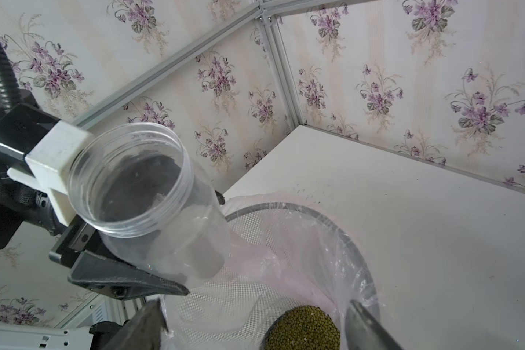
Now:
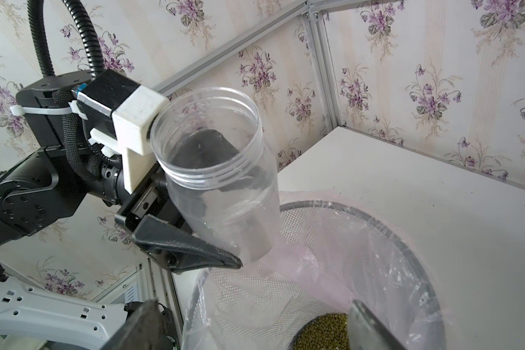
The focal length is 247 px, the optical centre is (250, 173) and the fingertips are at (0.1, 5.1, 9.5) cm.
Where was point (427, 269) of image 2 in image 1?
[366, 258]
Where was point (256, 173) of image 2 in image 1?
[194, 200]
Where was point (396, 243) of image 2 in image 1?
[340, 237]
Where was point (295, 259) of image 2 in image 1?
[258, 260]
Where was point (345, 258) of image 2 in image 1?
[303, 254]
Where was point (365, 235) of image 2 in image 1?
[316, 231]
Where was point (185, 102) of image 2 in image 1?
[113, 136]
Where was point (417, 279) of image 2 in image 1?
[357, 268]
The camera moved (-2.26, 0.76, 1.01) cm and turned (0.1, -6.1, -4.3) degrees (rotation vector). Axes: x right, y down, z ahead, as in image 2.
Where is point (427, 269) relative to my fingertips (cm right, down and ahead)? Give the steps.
Match in image 1: (366, 258)
Lens distortion: small
With the camera's turn undone = (366, 258) rotated by (-0.1, 6.1, 4.3) degrees = (393, 273)
Shift in x = 393 − 427 = -34 px
Pixels from centre = 393 − 250 = 143 px
Depth = (focal length × move right − pixels from centre × move ahead) / shift = (247 × (-2.26) − 143 × 1.01) / (-34) = (-558.22 − 144.43) / (-34) = -702.65 / (-34) = 20.7 cm
Right of the camera ≈ 14.8 cm
Down from the camera ≈ 7.5 cm
Offset = (right, down, depth) − fingertips = (14.8, 7.5, 20.7) − (0.1, 5.1, 9.5) = (14.7, 2.4, 11.2) cm
Would the fingertips close on that exact spot? no
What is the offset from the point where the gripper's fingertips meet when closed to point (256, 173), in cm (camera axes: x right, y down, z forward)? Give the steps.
Match in image 1: (194, 200)
Lens distortion: small
With the camera's turn undone = (194, 200) rotated by (-0.1, 6.1, 4.3) degrees = (219, 197)
Shift in x = 219 − 256 = -37 px
Pixels from centre = 219 − 250 = -31 px
Depth = (focal length × move right − pixels from centre × move ahead) / shift = (247 × (-2.26) − (-31) × 1.01) / (-37) = (-558.22 − (-31.31)) / (-37) = -526.91 / (-37) = 14.2 cm
Right of the camera = (x − centre x) × depth / focal length = (256 − 250) × 14.2 / 247 = 0.3 cm
Down from the camera = (y − centre y) × depth / focal length = (173 − 173) × 14.2 / 247 = 0.0 cm
Offset = (right, down, depth) − fingertips = (0.3, 0.0, 14.2) − (0.1, 5.1, 9.5) = (0.2, -5.1, 4.7) cm
Would the fingertips close on that exact spot? no
